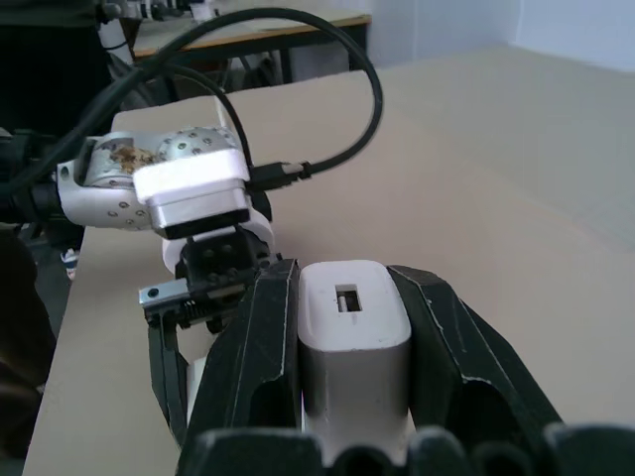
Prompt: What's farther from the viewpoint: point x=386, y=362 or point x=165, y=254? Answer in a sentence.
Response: Point x=165, y=254 sits farther back.

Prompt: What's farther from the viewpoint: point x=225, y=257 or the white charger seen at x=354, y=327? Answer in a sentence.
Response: Point x=225, y=257 sits farther back.

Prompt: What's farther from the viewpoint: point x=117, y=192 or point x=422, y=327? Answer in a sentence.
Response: Point x=117, y=192 sits farther back.

